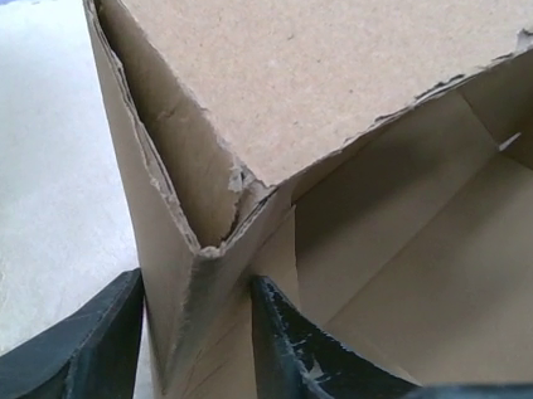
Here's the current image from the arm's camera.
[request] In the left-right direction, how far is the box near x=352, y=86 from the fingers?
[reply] 3.1 centimetres right.
